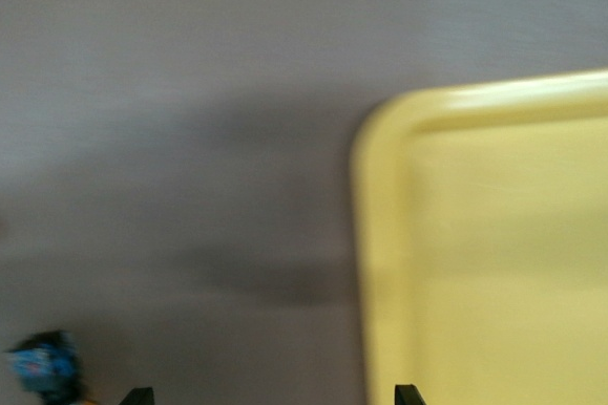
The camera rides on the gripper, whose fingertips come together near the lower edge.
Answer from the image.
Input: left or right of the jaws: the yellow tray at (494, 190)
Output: right
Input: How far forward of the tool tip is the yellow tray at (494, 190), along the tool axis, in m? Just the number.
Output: 0.082
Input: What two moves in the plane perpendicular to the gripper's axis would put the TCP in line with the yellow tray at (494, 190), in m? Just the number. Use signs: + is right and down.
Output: 0.124, -0.083
